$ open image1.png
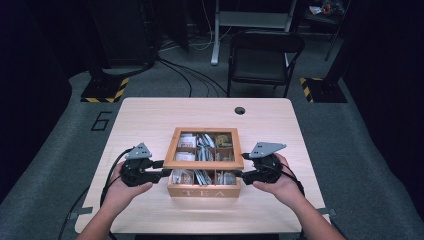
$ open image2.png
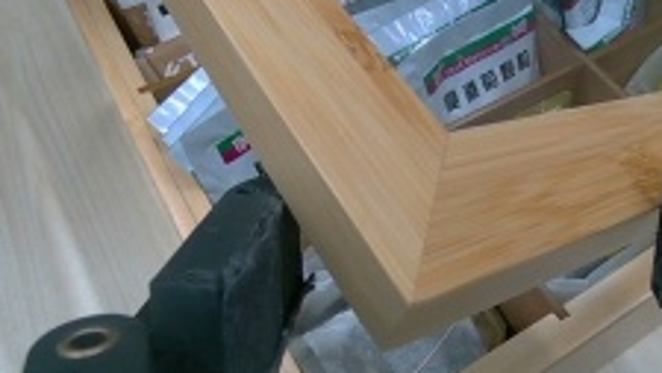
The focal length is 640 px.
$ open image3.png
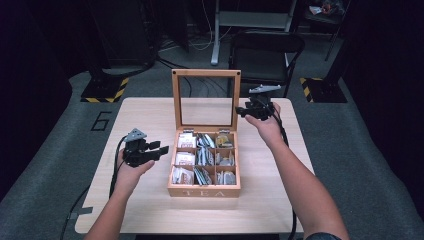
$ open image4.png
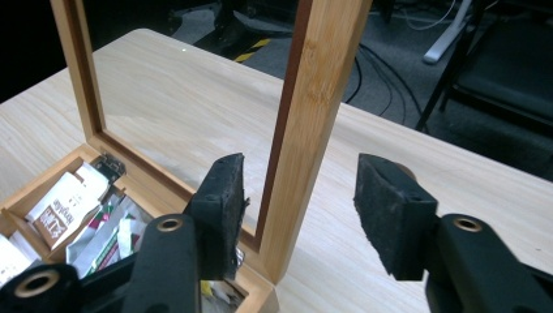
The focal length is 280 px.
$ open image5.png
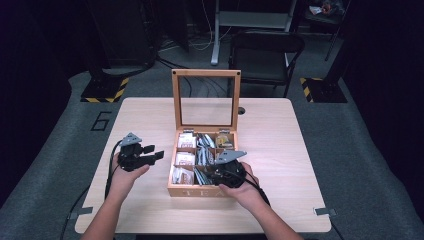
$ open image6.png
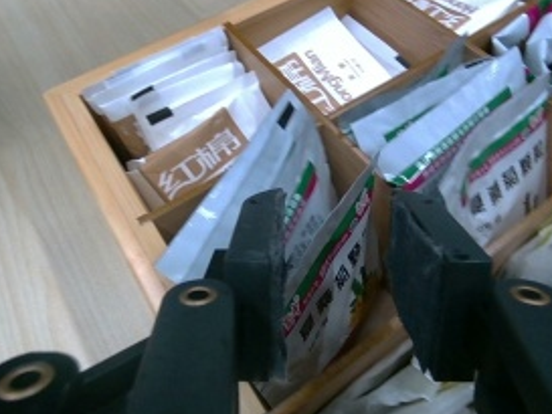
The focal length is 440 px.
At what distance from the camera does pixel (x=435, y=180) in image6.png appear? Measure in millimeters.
136 mm, roughly.

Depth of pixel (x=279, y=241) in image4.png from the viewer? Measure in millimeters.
Pixel (x=279, y=241) in image4.png sits about 165 mm away.

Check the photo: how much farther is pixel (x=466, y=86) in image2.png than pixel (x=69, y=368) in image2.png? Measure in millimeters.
It's 160 mm farther away.

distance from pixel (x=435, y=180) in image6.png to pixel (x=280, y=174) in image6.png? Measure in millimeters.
I'd say 49 mm.

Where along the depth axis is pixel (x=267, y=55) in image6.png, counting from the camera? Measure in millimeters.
It's 202 mm away.

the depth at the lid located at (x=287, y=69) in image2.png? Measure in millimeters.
100 mm or so.

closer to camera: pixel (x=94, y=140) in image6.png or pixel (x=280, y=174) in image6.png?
Pixel (x=280, y=174) in image6.png is in front.

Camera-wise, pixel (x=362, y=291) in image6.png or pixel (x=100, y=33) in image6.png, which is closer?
Pixel (x=362, y=291) in image6.png, I think.

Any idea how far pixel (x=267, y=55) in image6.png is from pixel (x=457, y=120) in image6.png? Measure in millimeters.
I get 98 mm.

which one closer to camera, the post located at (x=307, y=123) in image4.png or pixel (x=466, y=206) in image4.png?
That's the post located at (x=307, y=123) in image4.png.

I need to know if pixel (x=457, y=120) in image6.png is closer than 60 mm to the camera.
No

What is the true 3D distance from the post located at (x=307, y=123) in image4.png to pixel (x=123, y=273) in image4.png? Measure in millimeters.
Roughly 85 mm.

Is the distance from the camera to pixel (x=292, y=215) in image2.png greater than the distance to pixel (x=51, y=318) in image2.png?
No

